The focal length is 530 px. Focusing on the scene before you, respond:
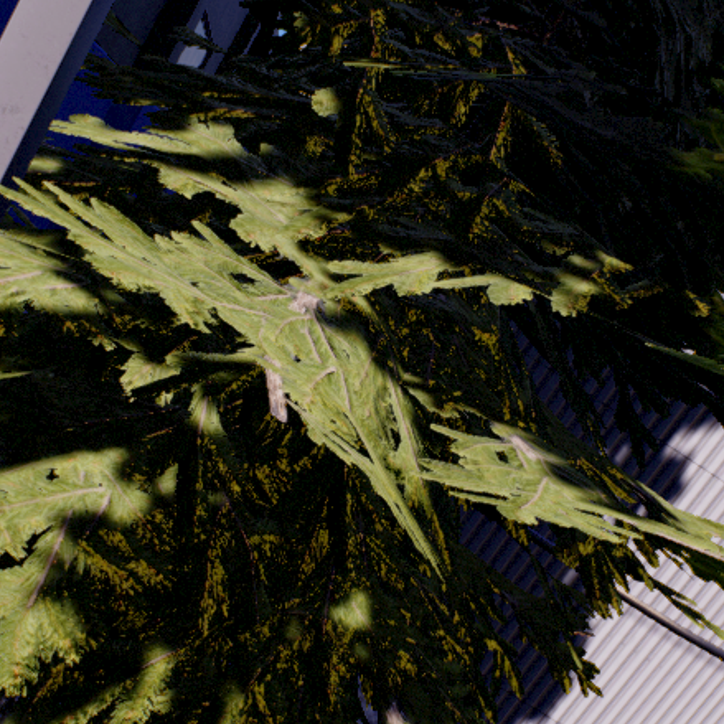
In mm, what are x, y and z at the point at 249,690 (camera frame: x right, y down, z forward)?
(-584, 1714, 2736)

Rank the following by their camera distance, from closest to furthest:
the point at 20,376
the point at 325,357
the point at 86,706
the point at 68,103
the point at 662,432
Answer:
the point at 325,357 → the point at 86,706 → the point at 20,376 → the point at 662,432 → the point at 68,103

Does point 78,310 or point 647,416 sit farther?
point 647,416

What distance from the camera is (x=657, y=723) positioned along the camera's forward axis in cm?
642

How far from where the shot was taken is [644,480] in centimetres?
595

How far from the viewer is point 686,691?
636cm

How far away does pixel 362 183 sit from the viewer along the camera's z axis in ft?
11.2

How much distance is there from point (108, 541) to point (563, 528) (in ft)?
14.9

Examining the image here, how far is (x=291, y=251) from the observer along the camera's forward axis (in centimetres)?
264

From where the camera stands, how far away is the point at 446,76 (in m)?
2.33

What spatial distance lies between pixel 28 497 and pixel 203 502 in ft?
2.77

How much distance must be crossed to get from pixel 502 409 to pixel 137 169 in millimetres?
3933

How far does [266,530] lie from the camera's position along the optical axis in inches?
135

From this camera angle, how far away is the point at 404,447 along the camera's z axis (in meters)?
2.22

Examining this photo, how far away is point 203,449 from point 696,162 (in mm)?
2967

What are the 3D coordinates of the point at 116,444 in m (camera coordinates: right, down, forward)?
(-1.55, 0.52, 3.36)

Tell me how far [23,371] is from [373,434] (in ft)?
10.9

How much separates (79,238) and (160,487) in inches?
89.6

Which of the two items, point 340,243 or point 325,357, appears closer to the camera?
point 325,357

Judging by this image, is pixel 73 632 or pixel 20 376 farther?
pixel 20 376

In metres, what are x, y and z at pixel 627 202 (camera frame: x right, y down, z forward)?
(1.93, -1.16, 3.81)

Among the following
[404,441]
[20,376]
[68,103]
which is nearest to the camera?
[404,441]

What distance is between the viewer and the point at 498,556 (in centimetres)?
628
